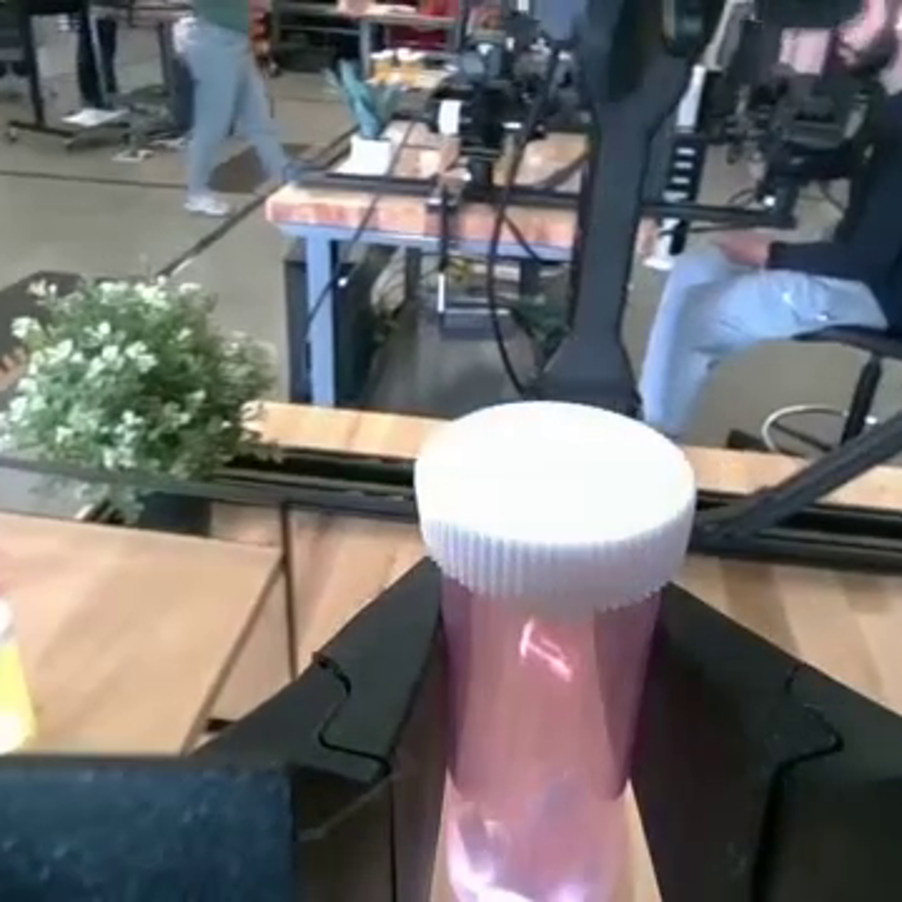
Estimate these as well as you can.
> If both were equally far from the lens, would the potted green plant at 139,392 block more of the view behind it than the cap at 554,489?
yes
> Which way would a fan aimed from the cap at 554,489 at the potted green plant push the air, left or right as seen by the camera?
left
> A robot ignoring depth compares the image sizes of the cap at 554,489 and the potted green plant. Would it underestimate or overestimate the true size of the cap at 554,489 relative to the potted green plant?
overestimate
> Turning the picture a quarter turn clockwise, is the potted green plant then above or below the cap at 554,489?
above
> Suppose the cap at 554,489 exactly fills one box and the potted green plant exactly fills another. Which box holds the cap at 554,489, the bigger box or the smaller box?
the smaller box
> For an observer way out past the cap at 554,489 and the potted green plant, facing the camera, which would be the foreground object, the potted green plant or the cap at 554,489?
the potted green plant
